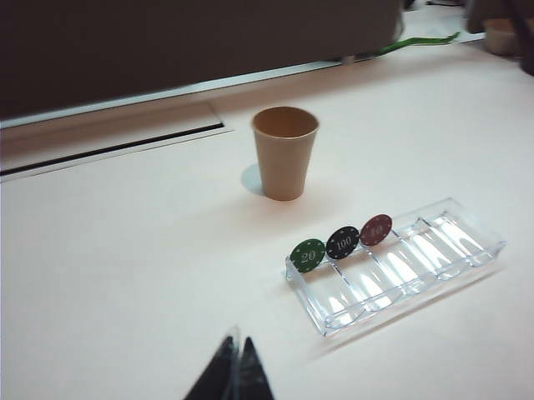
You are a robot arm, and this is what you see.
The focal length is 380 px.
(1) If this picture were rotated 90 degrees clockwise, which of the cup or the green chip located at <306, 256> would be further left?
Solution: the green chip
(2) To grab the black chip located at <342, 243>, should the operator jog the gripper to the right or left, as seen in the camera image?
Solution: right
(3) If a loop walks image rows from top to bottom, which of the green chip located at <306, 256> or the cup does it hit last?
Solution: the green chip
